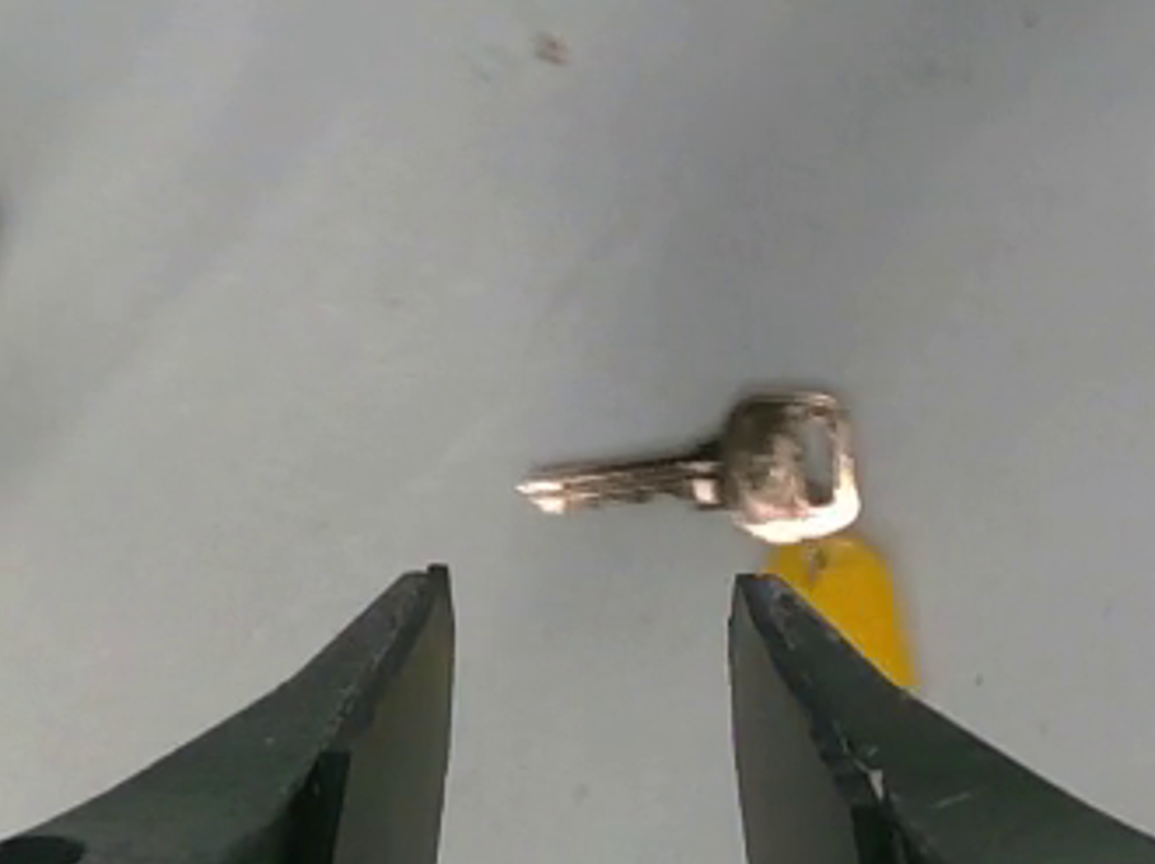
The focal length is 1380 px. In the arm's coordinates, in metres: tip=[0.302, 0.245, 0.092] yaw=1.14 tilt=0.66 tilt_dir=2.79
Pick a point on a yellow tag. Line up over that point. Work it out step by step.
Yellow tag: pixel (838, 571)
Spot straight below the gripper: (624, 430)
Error right in the image ≈ 0.036 m
Error up in the image ≈ -0.023 m
Image right, in the arm's axes = (cos(yaw), sin(yaw)) = (cos(1.14), sin(1.14)) = (0.418, 0.909)
Image up, in the arm's axes = (-sin(yaw), cos(yaw)) = (-0.909, 0.418)
Move = error right * image right + error up * image up = 0.036 * (0.418, 0.909) + (-0.023) * (-0.909, 0.418) = (0.036, 0.023) m
New position = tip + move = (0.302, 0.245) + (0.036, 0.023) = (0.338, 0.268) m
Length of the move = sqrt(0.036^2 + 0.023^2) = 0.043 m
Already lined up (within 0.02 m)? 0.043 >= 0.02, so no
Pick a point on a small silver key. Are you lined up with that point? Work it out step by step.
Small silver key: pixel (775, 466)
Spot straight below the gripper: (624, 430)
Error right in the image ≈ 0.025 m
Error up in the image ≈ -0.006 m
Image right, in the arm's axes = (cos(yaw), sin(yaw)) = (cos(1.14), sin(1.14)) = (0.418, 0.909)
Image up, in the arm's axes = (-sin(yaw), cos(yaw)) = (-0.909, 0.418)
Move = error right * image right + error up * image up = 0.025 * (0.418, 0.909) + (-0.006) * (-0.909, 0.418) = (0.016, 0.020) m
New position = tip + move = (0.302, 0.245) + (0.016, 0.020) = (0.318, 0.265) m
Length of the move = sqrt(0.016^2 + 0.020^2) = 0.026 m
Lined up (within 0.02 m)? 0.026 >= 0.02, so no
